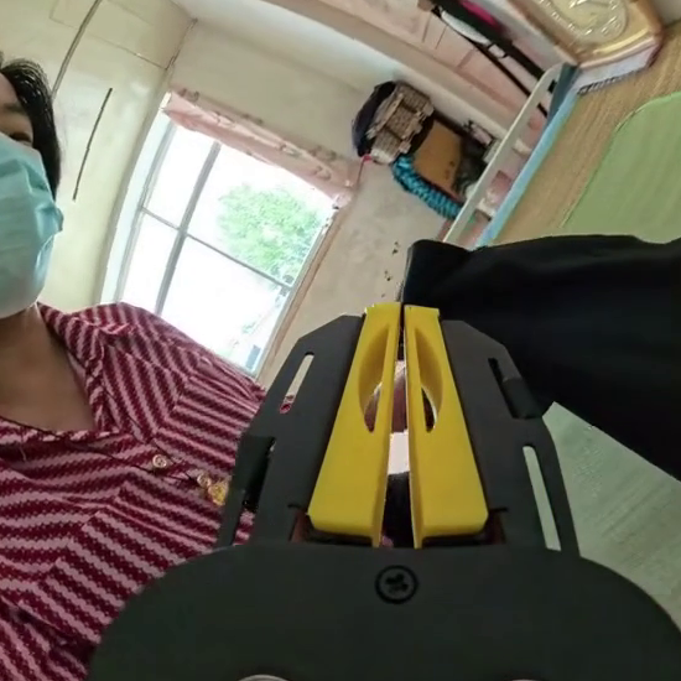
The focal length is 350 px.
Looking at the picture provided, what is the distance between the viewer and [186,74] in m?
2.576

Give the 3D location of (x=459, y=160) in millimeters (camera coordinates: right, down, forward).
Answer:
(917, -1437, 2403)

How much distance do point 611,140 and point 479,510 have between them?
1.081m

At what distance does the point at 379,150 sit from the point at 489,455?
274.9cm

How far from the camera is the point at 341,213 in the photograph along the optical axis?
3209 mm

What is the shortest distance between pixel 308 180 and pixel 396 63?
1409 mm

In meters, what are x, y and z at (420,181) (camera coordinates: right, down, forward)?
(0.642, -1.336, 2.654)

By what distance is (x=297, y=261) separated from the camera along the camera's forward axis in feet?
11.547

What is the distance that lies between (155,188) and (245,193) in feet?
3.445

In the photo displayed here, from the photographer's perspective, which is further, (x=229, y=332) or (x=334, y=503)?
(x=229, y=332)

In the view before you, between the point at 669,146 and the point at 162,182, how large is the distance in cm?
399.2

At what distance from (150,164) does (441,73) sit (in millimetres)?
2940

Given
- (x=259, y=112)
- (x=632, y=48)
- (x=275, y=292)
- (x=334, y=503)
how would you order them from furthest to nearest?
(x=275, y=292)
(x=259, y=112)
(x=632, y=48)
(x=334, y=503)

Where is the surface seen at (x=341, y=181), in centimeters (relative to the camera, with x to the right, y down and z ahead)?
(-2.7, -146.9, 301.6)

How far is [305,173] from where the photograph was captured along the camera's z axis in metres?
2.994

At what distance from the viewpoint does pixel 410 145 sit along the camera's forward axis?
2.405m

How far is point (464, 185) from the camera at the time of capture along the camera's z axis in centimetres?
237.3

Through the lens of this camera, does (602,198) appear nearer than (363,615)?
No

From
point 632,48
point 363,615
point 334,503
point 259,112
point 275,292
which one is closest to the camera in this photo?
point 363,615

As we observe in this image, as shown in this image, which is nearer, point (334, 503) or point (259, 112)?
point (334, 503)

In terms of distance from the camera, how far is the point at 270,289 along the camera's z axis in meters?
3.689

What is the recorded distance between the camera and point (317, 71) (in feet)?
8.427

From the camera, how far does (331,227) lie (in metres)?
3.267
